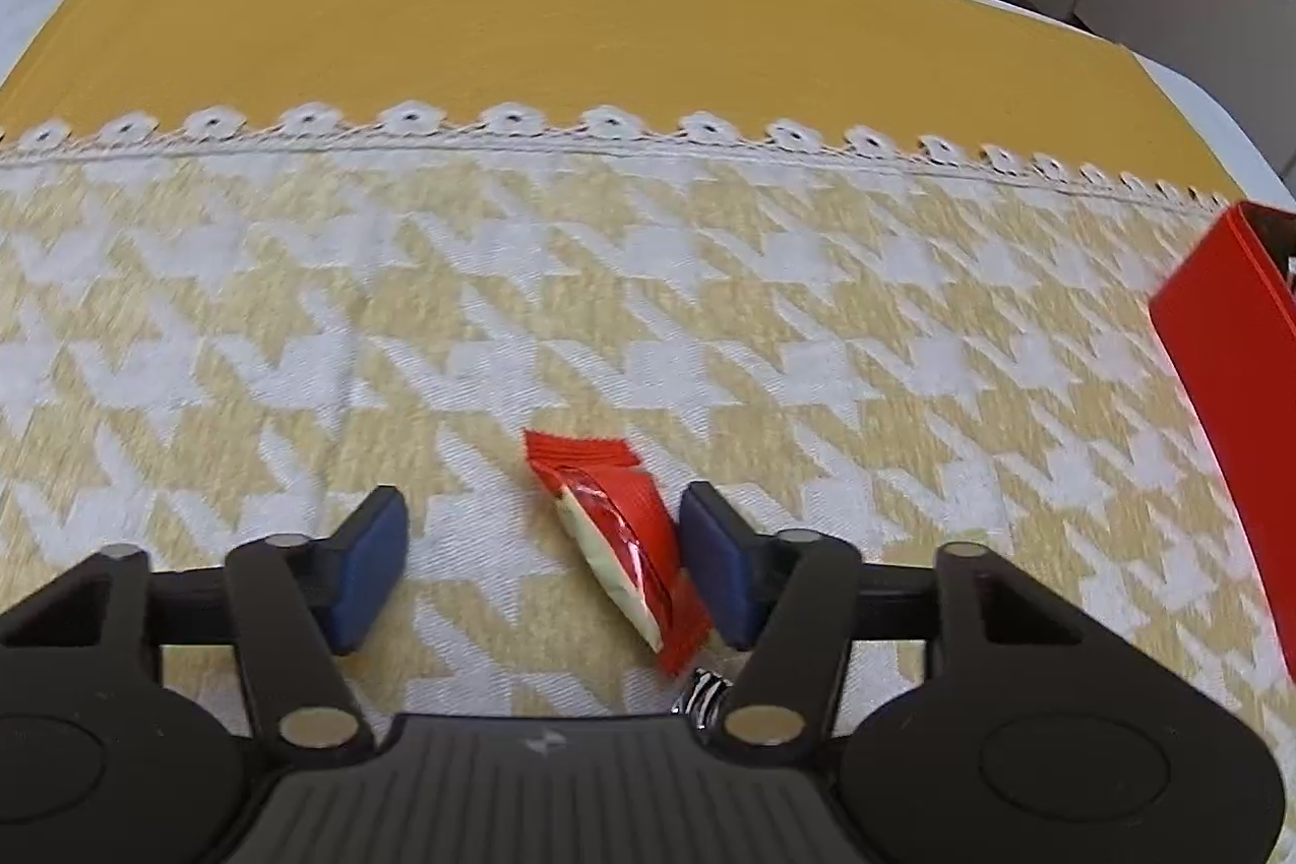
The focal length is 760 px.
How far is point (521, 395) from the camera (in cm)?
19.3
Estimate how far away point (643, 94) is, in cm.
27.8
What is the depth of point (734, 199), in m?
0.248
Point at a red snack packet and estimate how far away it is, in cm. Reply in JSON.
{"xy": [614, 513], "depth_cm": 14.9}
